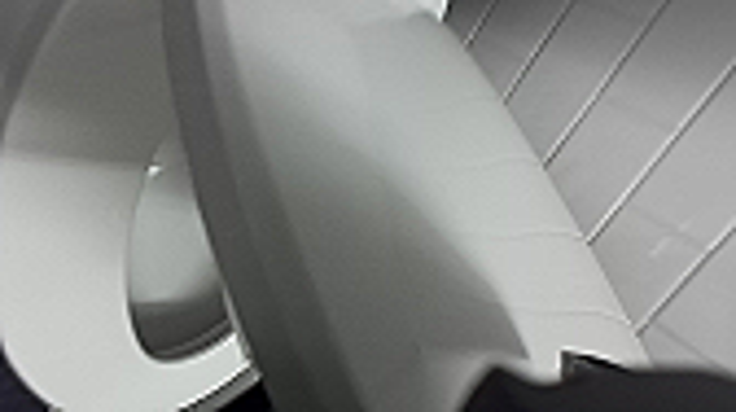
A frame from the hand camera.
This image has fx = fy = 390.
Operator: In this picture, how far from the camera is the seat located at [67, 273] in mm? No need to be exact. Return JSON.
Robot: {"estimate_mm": 246}
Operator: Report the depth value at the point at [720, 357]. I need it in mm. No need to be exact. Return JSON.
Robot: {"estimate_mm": 363}
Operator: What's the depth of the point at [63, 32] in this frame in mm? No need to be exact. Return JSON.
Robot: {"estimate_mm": 191}
